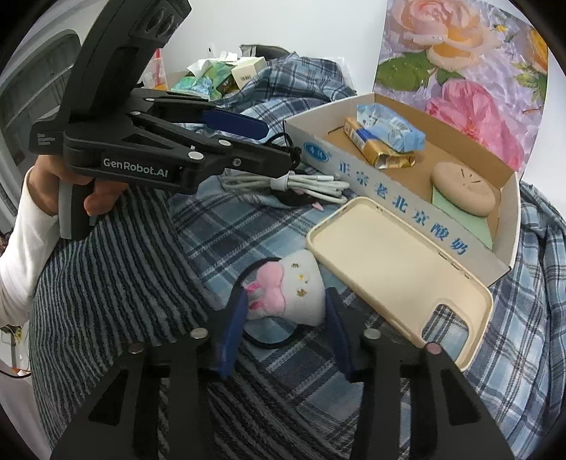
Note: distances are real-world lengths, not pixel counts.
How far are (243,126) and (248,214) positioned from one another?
7.8 centimetres

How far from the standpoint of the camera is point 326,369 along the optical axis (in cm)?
10.1

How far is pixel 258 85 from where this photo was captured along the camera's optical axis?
1.026ft

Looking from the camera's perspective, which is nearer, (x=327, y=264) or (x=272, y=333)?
(x=272, y=333)

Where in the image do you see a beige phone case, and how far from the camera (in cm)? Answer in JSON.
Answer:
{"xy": [396, 268], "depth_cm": 13.4}

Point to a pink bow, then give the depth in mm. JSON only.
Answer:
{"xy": [272, 289], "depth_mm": 110}

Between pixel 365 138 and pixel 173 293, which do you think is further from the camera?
pixel 365 138

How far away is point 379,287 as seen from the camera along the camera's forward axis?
12.8 centimetres

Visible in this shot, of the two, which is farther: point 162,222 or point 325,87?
point 325,87

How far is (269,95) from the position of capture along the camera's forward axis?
0.35 metres

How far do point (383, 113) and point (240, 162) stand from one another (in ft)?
0.57

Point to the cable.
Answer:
[283, 184]

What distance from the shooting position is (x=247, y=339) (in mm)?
115

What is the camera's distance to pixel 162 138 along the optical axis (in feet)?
0.28

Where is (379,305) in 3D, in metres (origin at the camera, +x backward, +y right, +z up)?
(-0.119, 0.059, -0.042)

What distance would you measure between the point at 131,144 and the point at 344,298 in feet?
0.46

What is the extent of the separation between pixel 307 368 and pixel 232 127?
0.606 ft

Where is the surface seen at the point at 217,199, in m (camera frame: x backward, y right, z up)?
(-0.186, -0.057, 0.033)

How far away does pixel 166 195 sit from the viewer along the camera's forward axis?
196 mm

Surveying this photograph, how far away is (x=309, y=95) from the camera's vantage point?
0.34m
